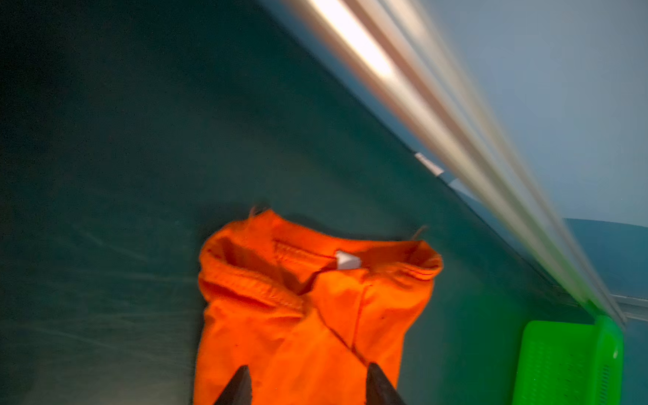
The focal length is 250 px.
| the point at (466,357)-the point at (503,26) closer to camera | The point at (503,26) |
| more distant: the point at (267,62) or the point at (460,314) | The point at (460,314) |
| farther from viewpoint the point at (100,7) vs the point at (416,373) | The point at (416,373) |
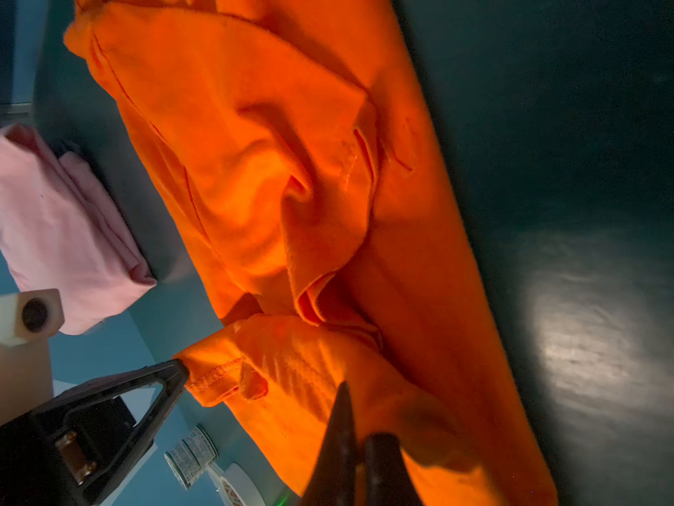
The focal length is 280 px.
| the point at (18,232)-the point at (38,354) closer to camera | The point at (38,354) |
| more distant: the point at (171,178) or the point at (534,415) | The point at (171,178) |
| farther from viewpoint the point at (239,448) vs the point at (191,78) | The point at (239,448) |
